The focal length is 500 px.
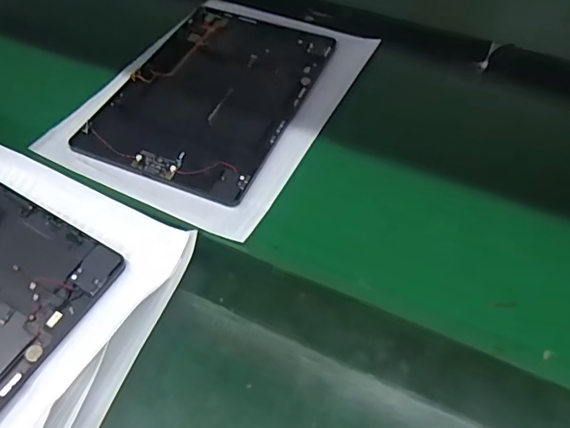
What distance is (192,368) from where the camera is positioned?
0.976 ft

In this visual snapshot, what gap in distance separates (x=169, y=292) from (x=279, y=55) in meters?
0.28

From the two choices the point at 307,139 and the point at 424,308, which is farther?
the point at 307,139

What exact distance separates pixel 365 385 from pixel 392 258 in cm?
9.7

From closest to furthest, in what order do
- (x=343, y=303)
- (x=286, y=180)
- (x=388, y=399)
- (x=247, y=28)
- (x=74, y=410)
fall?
(x=74, y=410) → (x=388, y=399) → (x=343, y=303) → (x=286, y=180) → (x=247, y=28)

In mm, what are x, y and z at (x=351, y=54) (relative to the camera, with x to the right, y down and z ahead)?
(64, -153, 494)

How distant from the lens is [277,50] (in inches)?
19.31

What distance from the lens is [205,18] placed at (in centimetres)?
51.8

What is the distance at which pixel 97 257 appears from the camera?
31.2cm

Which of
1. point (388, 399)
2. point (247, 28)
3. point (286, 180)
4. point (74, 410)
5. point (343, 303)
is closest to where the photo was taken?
point (74, 410)

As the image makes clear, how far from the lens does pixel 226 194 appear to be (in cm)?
37.6

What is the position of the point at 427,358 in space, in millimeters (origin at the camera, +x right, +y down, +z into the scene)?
(83, 85, 305)

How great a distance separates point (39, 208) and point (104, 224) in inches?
1.84

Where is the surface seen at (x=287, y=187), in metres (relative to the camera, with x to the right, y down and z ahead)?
(0.001, -0.020, 0.386)

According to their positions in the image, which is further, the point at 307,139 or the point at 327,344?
the point at 307,139

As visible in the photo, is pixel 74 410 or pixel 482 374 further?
pixel 482 374

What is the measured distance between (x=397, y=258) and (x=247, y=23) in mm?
301

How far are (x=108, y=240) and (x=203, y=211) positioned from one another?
0.07 metres

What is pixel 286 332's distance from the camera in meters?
0.31

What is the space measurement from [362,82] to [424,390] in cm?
32.6

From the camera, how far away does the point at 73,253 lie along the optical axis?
314 millimetres

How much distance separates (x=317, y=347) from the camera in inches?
12.16

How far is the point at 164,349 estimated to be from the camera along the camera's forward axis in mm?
301
